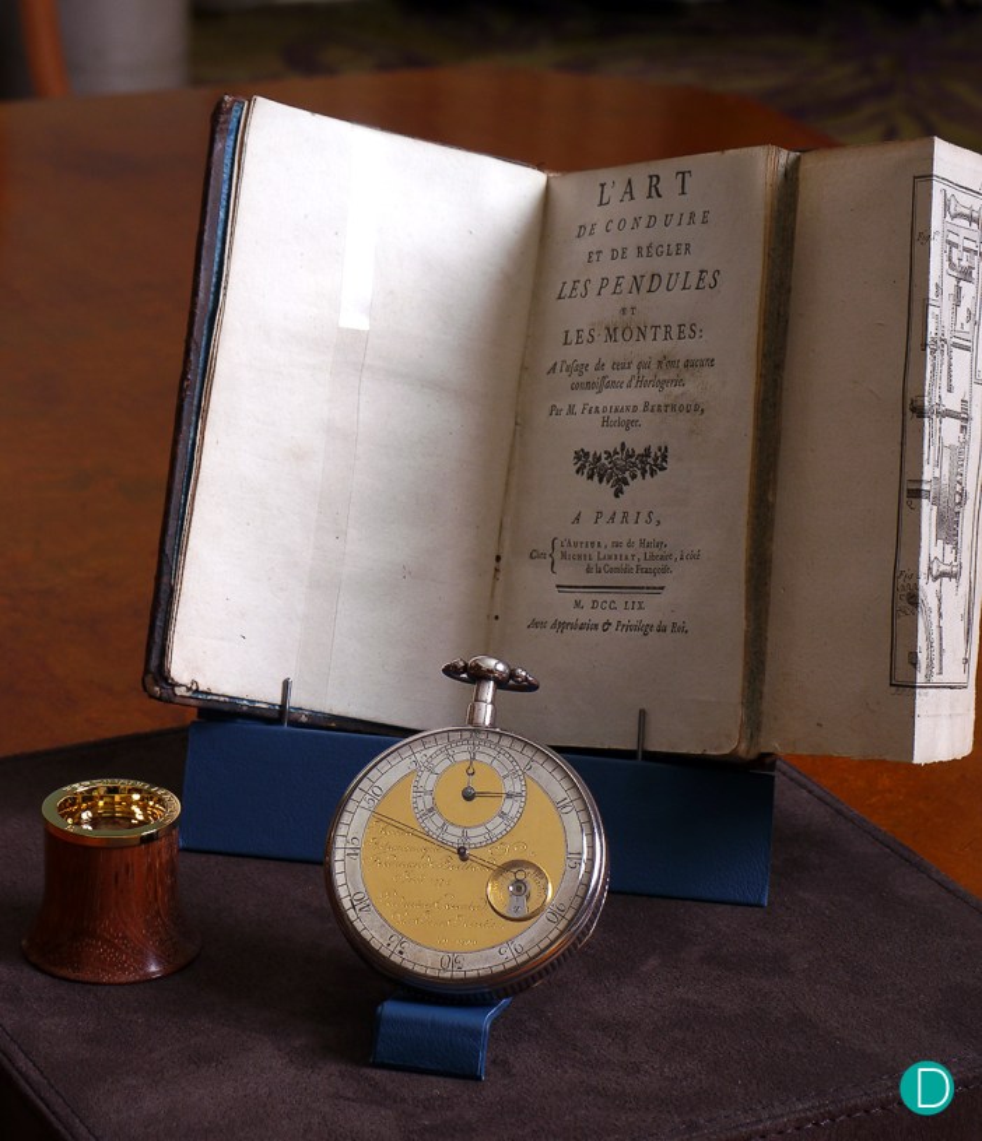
Operator: How far does the camera sit from the brass cylindrical container? I need it in inches. Format: JSON
Robot: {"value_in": 22.3}
Operator: How far does the camera sit from the watch crown? I need it in inches. Format: JSON
Robot: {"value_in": 22.9}
Operator: How far does the camera sit from the book page located at 357,418? I need it in inches. Format: JSON
Robot: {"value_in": 25.4}
Operator: How far does the camera sit from the pocket watch? I need it in inches. Format: JSON
Robot: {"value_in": 22.0}
Operator: How far does the camera sit from the blue book stand located at 630,796? I need it in inches. Format: JSON
Robot: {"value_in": 24.4}
Operator: Planning a pinch grasp on the pocket watch: how wide is it? I need it in inches. Format: JSON
Robot: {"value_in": 2.4}
Operator: Give me the width of the watch crown, please. I need it in inches. Format: JSON
Robot: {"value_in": 0.8}
Operator: will need to grip the book page located at 357,418, how wide is it
I need it in inches. Format: JSON
Robot: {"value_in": 3.0}
